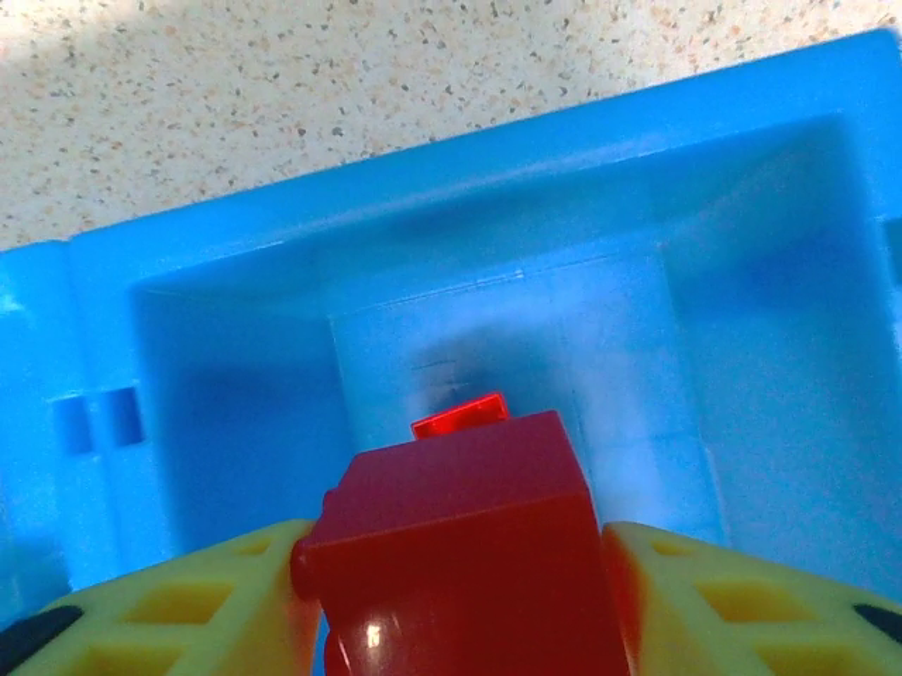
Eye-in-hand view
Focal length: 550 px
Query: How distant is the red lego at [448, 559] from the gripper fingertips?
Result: 1.5 centimetres
